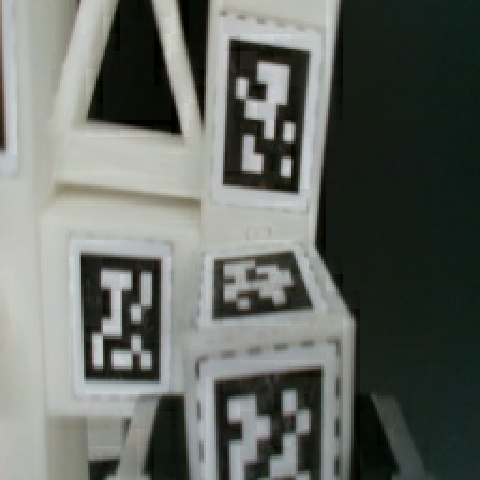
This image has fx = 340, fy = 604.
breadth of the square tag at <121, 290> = 1.0 in
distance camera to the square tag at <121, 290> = 3.4 in
